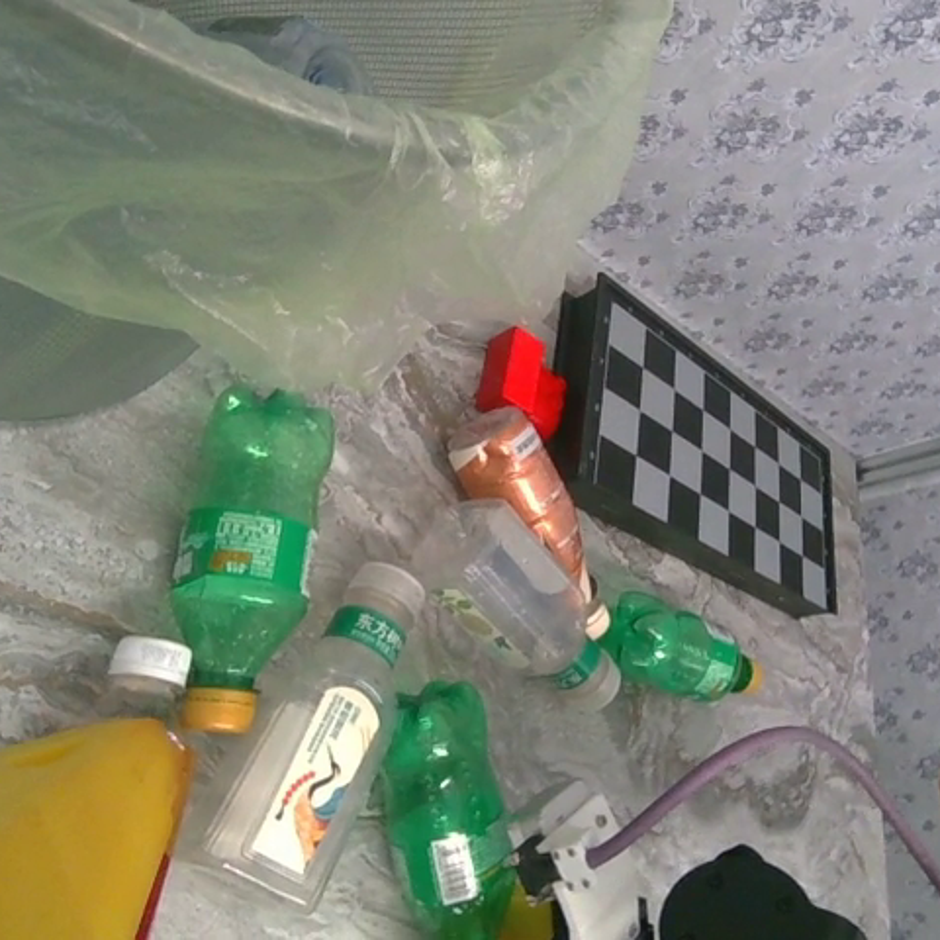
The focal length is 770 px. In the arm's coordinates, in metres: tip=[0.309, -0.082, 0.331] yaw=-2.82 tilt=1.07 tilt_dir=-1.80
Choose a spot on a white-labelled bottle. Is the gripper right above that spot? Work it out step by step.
White-labelled bottle: at (484, 566)
Spot straight below the gripper: (9, 781)
Offset right in the picture ≈ 0.185 m
Offset up in the picture ≈ 0.112 m
Picture right, in the arm's axes = (cos(yaw), sin(yaw)) = (cos(-2.82), sin(-2.82)) = (-0.949, -0.316)
Picture up, in the arm's axes = (-sin(yaw), cos(yaw)) = (0.316, -0.949)
Move = offset right · picture right + offset up · picture up = 0.185 · (-0.949, -0.316) + 0.112 · (0.316, -0.949) = (-0.140, -0.165) m
Target = tip + move = (0.309, -0.082) + (-0.140, -0.165) = (0.169, -0.247) m
Distance to move = √((-0.140)² + (-0.165)²) = 0.216 m
Lined up (within 0.02 m)? 0.216 ≥ 0.02, so no
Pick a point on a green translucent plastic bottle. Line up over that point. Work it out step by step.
Green translucent plastic bottle: at (245, 549)
Spot straight below the gripper: (9, 781)
Offset right in the picture ≈ 0.056 m
Offset up in the picture ≈ 0.096 m
Picture right, in the arm's axes = (cos(yaw), sin(yaw)) = (cos(-2.82), sin(-2.82)) = (-0.949, -0.316)
Picture up, in the arm's axes = (-sin(yaw), cos(yaw)) = (0.316, -0.949)
Move = offset right · picture right + offset up · picture up = 0.056 · (-0.949, -0.316) + 0.096 · (0.316, -0.949) = (-0.023, -0.109) m
Target = tip + move = (0.309, -0.082) + (-0.023, -0.109) = (0.286, -0.191) m
Distance to move = √((-0.023)² + (-0.109)²) = 0.111 m
Already lined up (within 0.02 m)? 0.111 ≥ 0.02, so no
